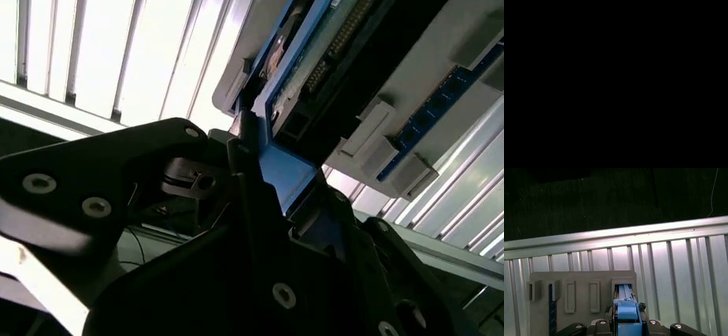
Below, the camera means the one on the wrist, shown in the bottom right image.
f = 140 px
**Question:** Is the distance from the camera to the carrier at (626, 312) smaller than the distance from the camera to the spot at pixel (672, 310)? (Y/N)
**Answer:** Y

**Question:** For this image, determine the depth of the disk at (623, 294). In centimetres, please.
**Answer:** 18.4

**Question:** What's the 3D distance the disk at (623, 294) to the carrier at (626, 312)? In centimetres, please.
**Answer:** 6.6

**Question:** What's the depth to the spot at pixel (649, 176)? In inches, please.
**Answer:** 43.1

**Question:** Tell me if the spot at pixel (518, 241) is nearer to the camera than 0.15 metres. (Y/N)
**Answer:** N

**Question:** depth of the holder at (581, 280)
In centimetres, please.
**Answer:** 26.6

